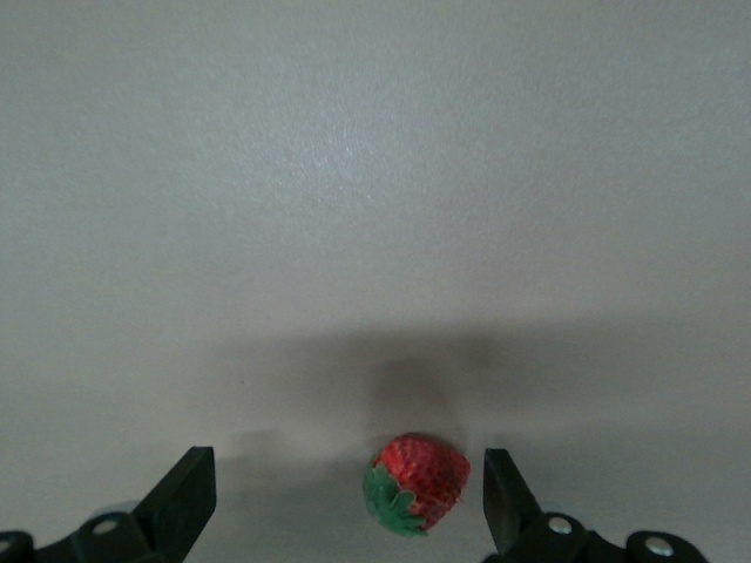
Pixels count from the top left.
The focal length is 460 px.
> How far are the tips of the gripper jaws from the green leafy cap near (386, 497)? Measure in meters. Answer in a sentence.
The distance separating the green leafy cap near (386, 497) from the fingertips is 0.020 m.
